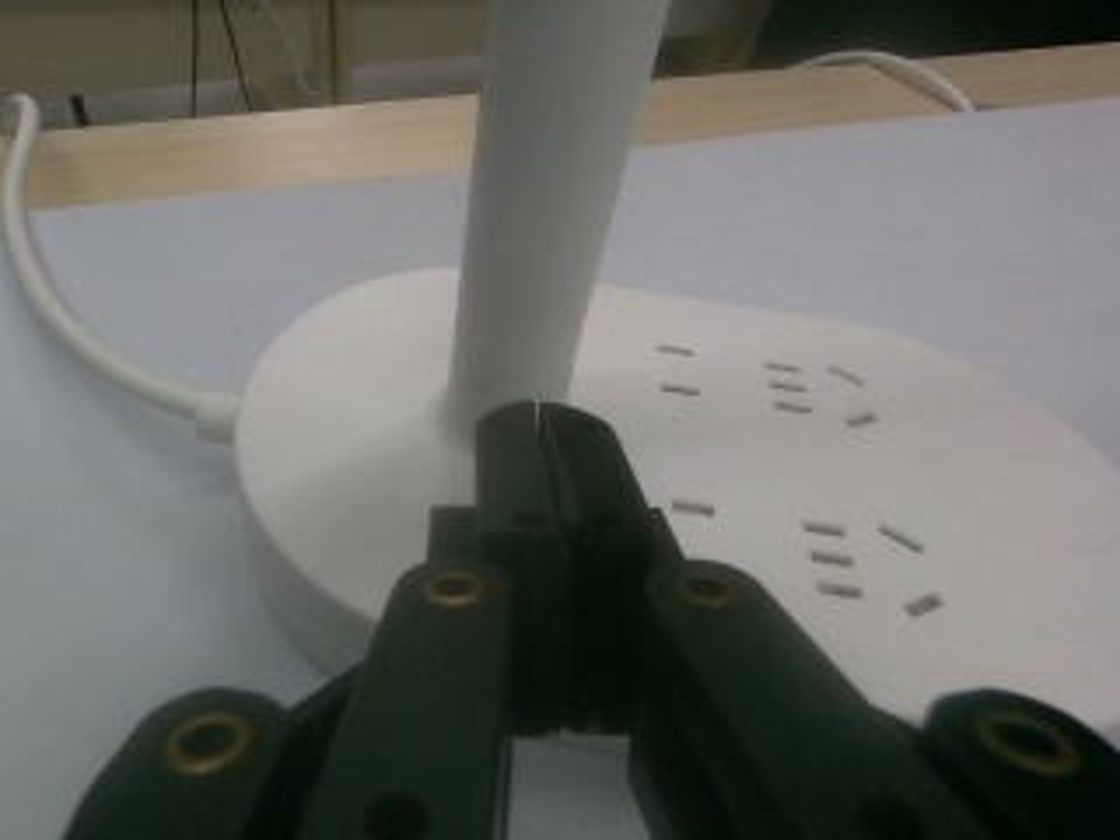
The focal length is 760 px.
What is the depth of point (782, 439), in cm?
15.2
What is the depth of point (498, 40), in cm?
9.6
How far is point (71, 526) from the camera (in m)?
0.160
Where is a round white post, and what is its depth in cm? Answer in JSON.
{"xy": [572, 47], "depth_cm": 9.2}
